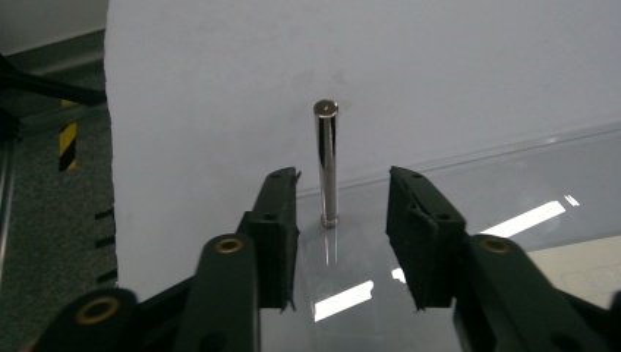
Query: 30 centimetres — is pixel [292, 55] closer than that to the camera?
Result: Yep.
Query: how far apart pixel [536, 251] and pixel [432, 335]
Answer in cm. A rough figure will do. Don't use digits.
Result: Six centimetres.
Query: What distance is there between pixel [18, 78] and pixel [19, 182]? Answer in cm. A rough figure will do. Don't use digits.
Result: Thirty-one centimetres.
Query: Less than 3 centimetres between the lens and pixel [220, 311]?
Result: Nope.
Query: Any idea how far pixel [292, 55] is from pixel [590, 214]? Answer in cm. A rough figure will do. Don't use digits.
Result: Seventeen centimetres.
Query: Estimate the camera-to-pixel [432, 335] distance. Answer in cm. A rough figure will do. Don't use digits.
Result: Twelve centimetres.
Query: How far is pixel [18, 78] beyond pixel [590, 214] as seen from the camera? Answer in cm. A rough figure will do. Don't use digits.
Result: Seventy-eight centimetres.
